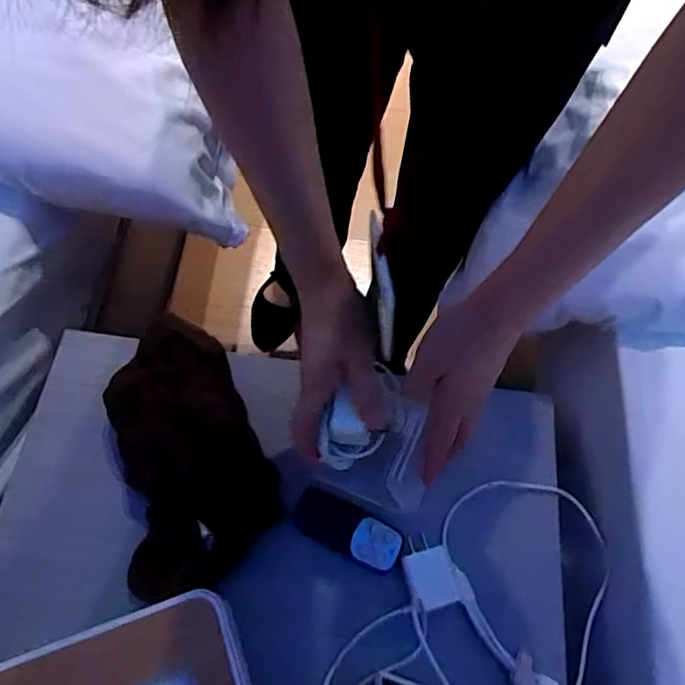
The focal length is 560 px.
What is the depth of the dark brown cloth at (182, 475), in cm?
50.9
